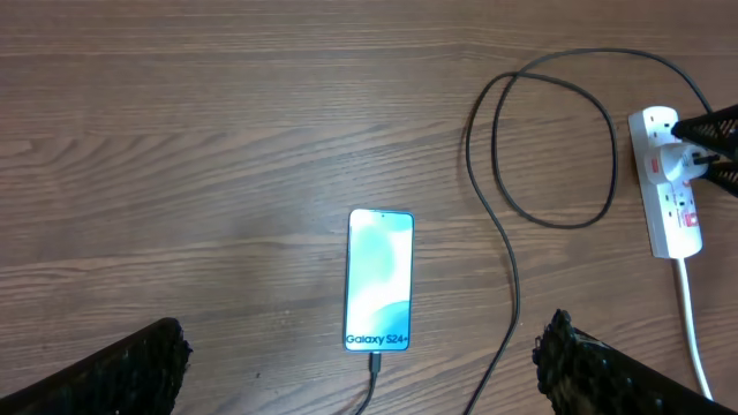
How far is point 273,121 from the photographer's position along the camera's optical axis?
1.395 ft

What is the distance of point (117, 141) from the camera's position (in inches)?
15.35

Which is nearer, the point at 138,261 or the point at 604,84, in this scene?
the point at 138,261

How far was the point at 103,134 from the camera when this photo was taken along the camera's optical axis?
1.272 feet

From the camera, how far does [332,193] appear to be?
1.418 feet

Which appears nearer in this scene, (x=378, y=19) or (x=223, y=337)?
(x=223, y=337)

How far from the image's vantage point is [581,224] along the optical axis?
1.634 feet

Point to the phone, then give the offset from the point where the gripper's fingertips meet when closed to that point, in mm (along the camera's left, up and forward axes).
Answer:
(363, 334), offset (6, -109, 325)

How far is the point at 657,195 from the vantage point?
1.637ft

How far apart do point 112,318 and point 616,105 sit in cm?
67.9

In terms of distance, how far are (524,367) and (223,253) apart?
386 mm

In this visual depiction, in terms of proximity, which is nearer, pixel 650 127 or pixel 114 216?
pixel 114 216

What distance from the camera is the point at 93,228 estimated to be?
378 millimetres

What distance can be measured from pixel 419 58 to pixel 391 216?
20.4 centimetres

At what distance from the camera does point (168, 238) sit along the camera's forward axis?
0.392 metres

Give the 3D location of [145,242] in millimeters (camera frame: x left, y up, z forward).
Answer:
(233, -36, 387)

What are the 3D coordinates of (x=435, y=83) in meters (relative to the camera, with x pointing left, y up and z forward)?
(-0.082, 0.156, 0.471)

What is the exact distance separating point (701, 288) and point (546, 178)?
290 mm
